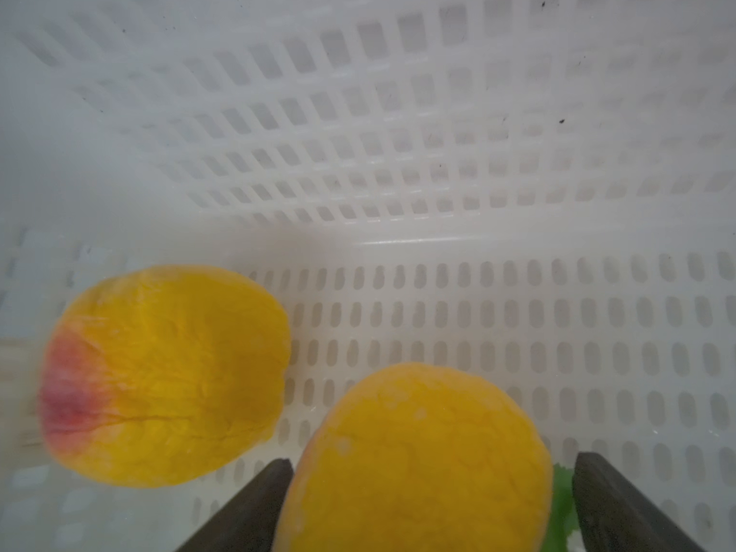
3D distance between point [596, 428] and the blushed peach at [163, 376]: 6 in
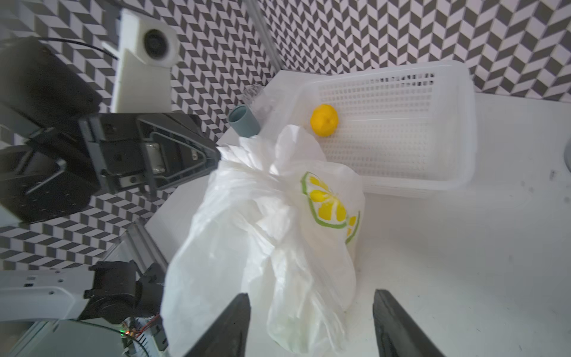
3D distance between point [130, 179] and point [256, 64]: 28 in
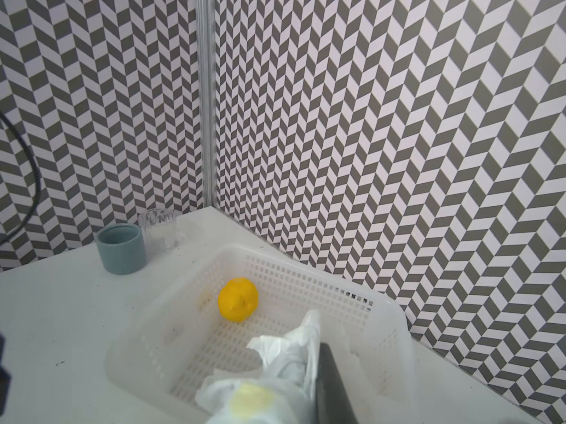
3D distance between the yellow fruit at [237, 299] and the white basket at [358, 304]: 9 in
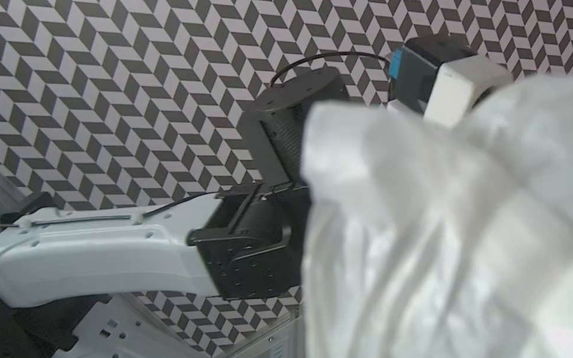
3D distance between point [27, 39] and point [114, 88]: 4 in
